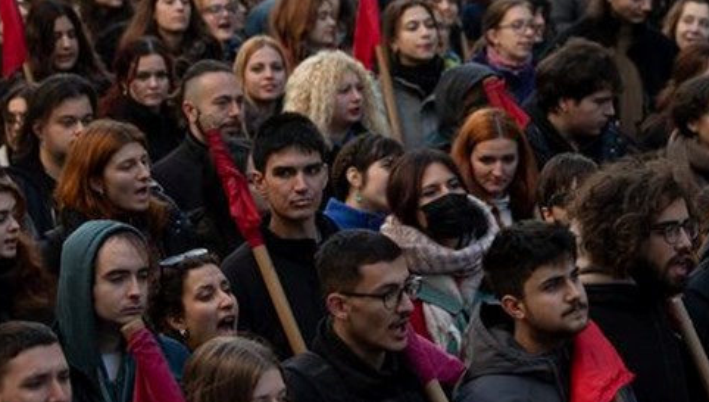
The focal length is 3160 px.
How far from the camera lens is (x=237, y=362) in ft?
21.7

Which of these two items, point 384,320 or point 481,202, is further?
point 481,202

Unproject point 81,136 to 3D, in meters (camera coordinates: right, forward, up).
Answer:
(-0.77, 8.92, 0.18)

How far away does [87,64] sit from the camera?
12.1m

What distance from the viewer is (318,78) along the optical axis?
33.9 feet

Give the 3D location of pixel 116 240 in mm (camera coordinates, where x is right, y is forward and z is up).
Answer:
(-553, 7395, -92)

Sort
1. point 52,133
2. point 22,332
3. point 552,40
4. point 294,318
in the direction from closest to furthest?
point 22,332 → point 294,318 → point 52,133 → point 552,40

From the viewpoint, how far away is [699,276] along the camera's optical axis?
787 cm

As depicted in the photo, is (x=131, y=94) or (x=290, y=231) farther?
(x=131, y=94)

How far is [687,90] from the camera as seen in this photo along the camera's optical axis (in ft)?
32.1

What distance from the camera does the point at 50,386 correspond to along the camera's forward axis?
645 cm

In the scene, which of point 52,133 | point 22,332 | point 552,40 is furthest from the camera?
point 552,40

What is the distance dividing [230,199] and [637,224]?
4.61 ft

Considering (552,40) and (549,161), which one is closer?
(549,161)

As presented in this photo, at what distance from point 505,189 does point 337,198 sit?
56 centimetres

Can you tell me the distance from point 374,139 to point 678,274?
1.70m

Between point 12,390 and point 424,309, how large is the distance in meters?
1.88

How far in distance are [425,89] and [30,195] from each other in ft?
6.74

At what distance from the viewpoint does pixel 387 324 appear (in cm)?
701

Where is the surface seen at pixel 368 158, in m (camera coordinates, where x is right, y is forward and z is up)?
(0.04, 8.94, 0.12)

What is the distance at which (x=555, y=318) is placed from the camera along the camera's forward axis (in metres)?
7.11

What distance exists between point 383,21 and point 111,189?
2.89m

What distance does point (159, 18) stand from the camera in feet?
39.8
